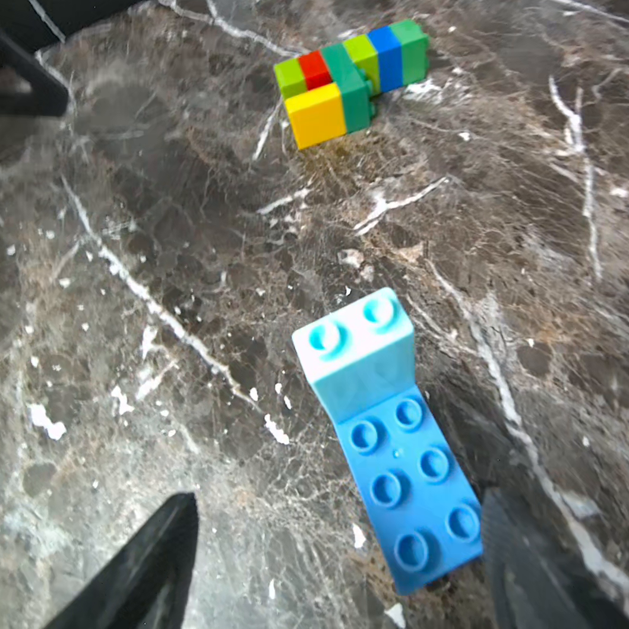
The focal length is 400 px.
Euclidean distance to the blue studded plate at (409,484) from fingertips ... 0.037 metres
